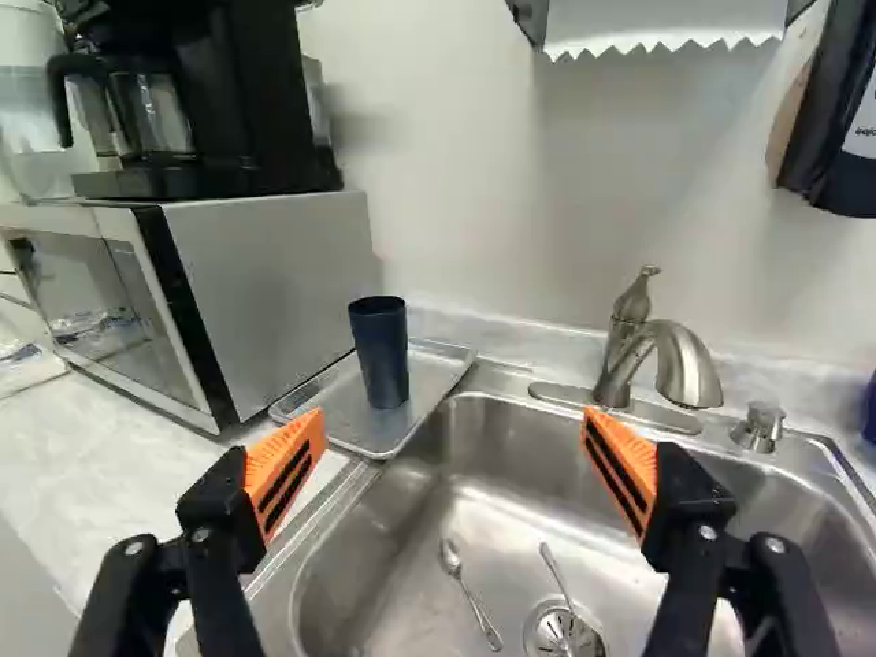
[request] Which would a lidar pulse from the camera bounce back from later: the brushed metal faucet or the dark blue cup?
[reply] the dark blue cup
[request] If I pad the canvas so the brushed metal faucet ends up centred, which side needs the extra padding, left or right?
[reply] right
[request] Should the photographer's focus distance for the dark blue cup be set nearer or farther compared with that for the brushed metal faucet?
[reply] farther
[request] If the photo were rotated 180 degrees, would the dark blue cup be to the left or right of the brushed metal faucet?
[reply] right
